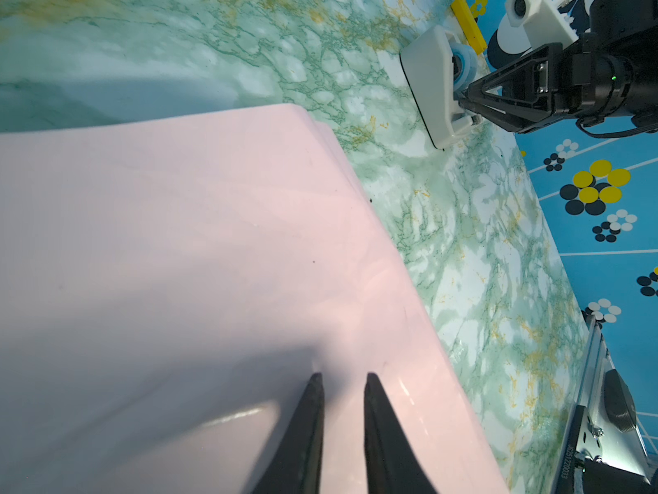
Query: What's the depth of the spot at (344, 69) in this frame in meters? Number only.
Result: 0.254
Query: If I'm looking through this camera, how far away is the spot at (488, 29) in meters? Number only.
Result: 0.521
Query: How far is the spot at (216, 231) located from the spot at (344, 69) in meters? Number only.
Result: 0.228
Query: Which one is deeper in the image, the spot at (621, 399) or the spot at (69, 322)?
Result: spot at (621, 399)
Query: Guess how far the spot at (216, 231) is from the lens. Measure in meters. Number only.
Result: 0.093
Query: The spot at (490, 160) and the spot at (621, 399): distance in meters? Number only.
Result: 0.421
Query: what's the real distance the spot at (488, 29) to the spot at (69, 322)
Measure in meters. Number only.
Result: 0.728
